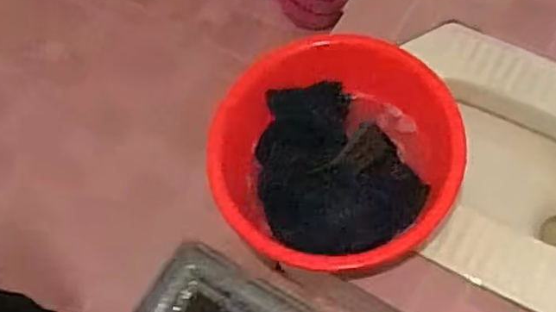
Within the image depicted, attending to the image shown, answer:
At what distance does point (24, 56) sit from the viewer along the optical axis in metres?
1.613

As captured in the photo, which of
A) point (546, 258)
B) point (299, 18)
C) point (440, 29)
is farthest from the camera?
point (299, 18)

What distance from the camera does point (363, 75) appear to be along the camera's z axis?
103.7 cm

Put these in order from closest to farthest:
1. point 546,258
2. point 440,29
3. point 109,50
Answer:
1. point 546,258
2. point 440,29
3. point 109,50

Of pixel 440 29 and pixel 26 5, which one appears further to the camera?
pixel 26 5

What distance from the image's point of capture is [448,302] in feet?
3.177

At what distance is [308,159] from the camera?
1.050 metres

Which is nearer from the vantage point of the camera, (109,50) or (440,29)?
(440,29)

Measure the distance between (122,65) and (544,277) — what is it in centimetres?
105.7

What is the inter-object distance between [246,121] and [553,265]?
1.690 feet

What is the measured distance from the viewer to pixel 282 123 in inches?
42.06

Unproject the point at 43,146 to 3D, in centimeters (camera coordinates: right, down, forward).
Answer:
(-52.9, -2.0, 157.4)

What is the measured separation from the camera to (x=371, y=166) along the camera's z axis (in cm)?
102.2

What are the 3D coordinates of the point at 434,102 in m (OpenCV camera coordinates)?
(0.238, -0.081, 1.000)

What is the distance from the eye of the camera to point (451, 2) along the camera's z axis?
128.2cm

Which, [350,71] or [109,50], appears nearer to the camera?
[350,71]

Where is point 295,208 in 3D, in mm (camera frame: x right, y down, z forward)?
(28, 80, 1026)

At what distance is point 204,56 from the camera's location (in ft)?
5.155

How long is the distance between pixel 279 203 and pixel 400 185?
0.187 m

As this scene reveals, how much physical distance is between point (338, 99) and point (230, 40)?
57.4 cm

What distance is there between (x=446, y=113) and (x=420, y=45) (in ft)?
0.685

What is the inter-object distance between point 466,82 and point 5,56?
1085 millimetres

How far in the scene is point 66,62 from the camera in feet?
5.245
